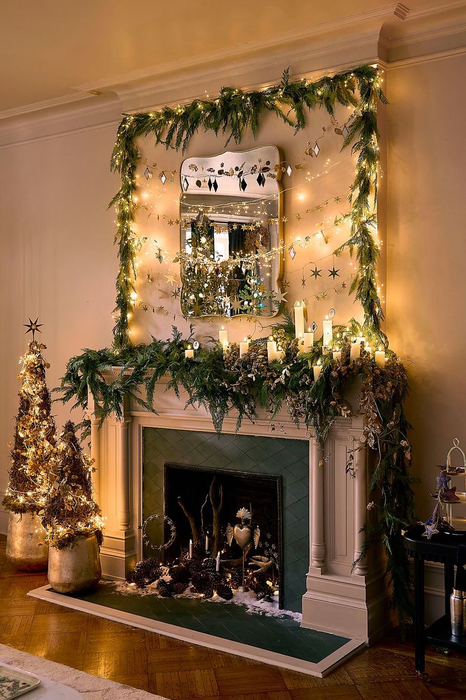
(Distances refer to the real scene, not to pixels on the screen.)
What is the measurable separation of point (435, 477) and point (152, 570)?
173cm

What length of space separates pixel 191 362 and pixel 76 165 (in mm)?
1908

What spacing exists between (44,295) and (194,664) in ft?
9.46

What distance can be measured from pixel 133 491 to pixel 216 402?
3.20 feet

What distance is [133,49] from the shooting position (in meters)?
3.78

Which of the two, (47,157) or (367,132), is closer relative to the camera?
(367,132)

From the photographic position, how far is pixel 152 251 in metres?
4.28

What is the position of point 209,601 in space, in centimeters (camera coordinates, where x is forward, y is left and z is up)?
(382, 13, -138)

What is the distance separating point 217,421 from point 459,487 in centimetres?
125

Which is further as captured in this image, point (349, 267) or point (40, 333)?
point (40, 333)

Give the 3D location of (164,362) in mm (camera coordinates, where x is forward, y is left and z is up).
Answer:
(3863, 379, -69)

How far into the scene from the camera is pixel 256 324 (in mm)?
3889

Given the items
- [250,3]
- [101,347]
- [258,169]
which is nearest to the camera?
[250,3]

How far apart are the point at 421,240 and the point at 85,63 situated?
215 centimetres

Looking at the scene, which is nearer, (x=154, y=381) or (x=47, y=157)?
(x=154, y=381)

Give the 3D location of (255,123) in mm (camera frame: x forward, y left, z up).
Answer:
(3803, -123, 1237)

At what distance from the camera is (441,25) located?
3.38 metres

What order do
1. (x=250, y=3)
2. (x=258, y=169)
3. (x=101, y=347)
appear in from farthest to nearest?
(x=101, y=347) → (x=258, y=169) → (x=250, y=3)

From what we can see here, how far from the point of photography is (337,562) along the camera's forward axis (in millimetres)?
3461

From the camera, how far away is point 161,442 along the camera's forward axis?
4176 millimetres

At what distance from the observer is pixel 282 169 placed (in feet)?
12.3

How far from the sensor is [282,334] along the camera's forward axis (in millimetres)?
3711

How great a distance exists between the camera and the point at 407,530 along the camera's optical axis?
321 centimetres
